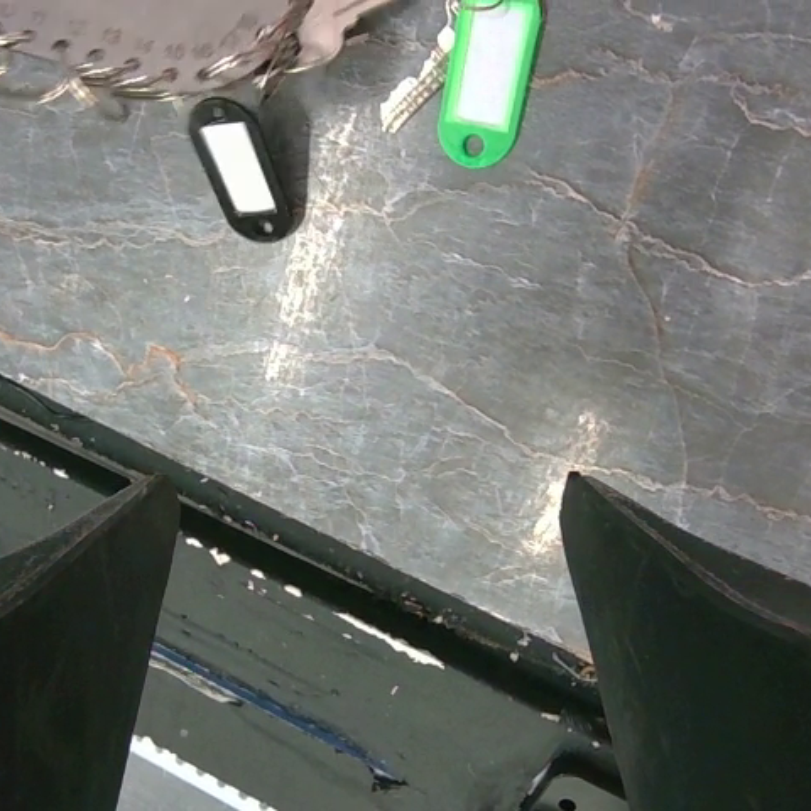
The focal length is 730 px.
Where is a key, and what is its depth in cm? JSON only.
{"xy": [418, 88], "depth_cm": 20.6}
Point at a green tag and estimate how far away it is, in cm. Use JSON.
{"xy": [472, 105], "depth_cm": 20.2}
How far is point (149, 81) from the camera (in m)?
0.179
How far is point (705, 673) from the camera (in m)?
0.085
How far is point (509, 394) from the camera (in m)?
0.230
